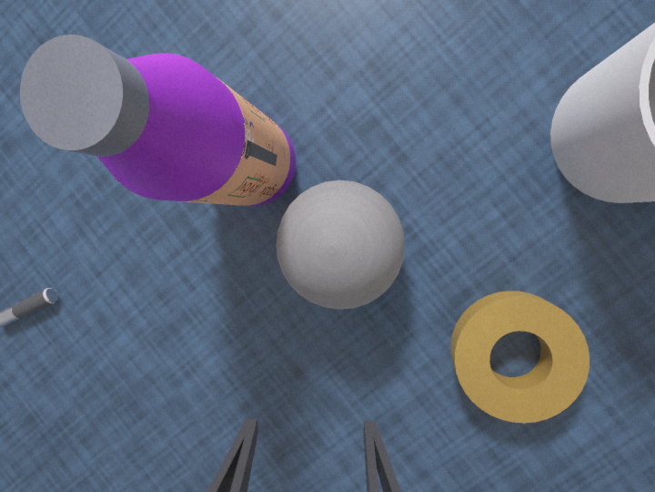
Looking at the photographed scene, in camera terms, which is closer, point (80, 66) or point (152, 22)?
point (80, 66)

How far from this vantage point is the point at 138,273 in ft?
0.954

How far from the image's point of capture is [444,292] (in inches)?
10.39

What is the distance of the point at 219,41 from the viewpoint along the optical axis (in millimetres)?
273

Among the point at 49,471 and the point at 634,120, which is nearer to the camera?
the point at 634,120

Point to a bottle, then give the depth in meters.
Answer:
(156, 124), 0.137 meters

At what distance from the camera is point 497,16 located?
0.819ft

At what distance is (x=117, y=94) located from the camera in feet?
0.387

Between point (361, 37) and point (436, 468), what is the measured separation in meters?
0.257

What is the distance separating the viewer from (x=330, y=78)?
0.870 feet

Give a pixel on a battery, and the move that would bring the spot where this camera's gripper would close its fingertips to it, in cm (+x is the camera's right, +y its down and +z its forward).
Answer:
(27,306), offset (-18.9, -0.7, 17.6)

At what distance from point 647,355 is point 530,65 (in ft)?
0.566

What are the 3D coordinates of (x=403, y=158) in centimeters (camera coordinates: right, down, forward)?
(4.4, -5.0, 26.2)

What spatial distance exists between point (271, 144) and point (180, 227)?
3.98 inches

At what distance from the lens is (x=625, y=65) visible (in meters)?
0.174

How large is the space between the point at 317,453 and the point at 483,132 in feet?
0.707

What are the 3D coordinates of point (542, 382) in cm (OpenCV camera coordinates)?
(11.4, 7.2, 24.1)

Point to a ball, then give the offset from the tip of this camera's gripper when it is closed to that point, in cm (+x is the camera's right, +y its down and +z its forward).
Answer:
[340,244], offset (1.0, -4.7, 8.8)

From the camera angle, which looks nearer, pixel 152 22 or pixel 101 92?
pixel 101 92

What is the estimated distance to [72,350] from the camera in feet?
0.989
